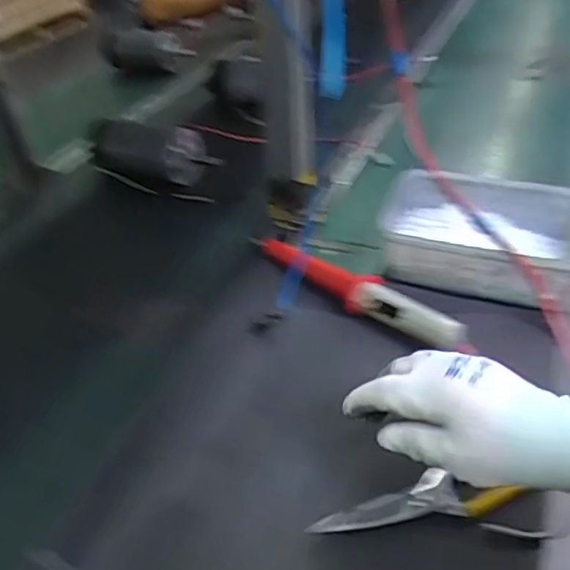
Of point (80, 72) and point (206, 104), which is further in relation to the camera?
point (80, 72)

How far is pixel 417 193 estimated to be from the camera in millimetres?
714

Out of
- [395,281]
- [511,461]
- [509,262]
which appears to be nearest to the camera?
[511,461]

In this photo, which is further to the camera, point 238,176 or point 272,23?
point 238,176

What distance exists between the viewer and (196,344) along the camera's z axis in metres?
0.602

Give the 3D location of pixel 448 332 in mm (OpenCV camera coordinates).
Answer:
(151, 44, 534)

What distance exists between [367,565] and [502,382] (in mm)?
166

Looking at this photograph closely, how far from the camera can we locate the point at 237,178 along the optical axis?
850mm

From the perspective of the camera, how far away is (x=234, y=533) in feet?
1.402

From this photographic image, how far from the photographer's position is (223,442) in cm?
49.7

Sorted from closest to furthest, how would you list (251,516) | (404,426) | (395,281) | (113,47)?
1. (404,426)
2. (251,516)
3. (395,281)
4. (113,47)

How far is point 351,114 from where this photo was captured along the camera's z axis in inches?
45.40

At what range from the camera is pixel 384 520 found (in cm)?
42.1

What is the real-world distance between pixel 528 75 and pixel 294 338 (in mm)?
987

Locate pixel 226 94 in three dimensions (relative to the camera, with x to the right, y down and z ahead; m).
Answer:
(-0.120, -0.390, 1.185)

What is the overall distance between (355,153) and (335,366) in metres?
0.483

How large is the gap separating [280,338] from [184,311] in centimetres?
13.5

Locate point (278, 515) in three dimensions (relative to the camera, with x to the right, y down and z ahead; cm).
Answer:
(-0.5, 17.0, 42.9)

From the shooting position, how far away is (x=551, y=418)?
1.099ft

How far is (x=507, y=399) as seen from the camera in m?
0.344

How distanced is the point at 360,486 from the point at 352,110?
86.1cm

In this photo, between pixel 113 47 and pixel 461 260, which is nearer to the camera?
pixel 461 260

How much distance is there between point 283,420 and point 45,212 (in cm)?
56.8
